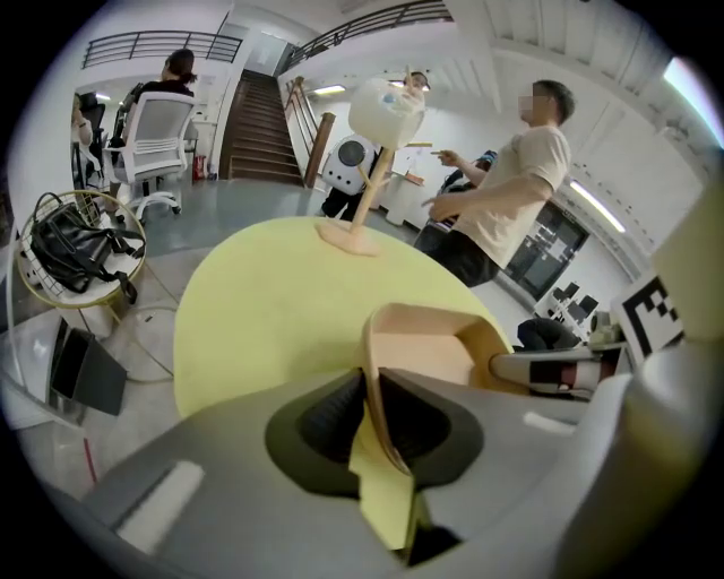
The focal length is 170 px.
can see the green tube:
no
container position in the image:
(430, 351)
